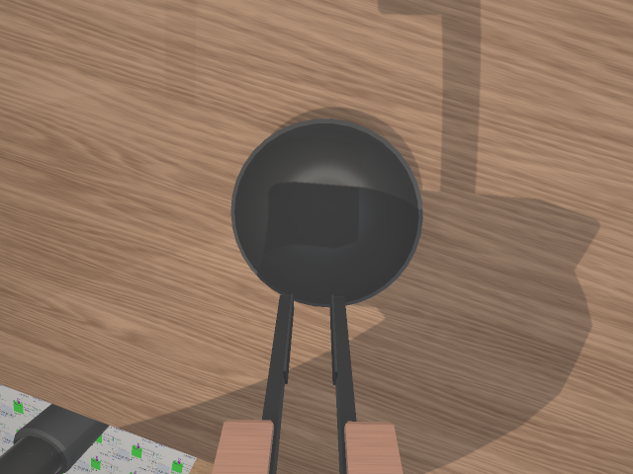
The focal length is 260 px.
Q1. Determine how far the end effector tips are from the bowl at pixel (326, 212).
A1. 0.113 meters

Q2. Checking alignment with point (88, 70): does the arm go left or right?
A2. Left

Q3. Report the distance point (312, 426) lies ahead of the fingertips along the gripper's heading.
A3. 0.012 meters

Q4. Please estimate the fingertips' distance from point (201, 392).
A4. 0.283 meters

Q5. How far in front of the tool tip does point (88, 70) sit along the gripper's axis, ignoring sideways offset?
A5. 0.185 meters

